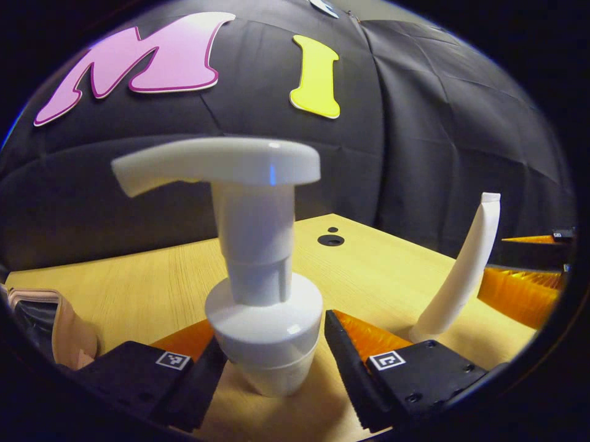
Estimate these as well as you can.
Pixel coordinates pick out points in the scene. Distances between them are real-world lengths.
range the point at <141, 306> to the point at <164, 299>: 1.5 inches
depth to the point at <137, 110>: 7.3 inches
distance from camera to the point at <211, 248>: 13.6 inches
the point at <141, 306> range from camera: 7.1 inches
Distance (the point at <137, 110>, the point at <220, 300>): 13.4 inches
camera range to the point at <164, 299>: 8.0 inches
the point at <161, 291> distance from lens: 8.4 inches
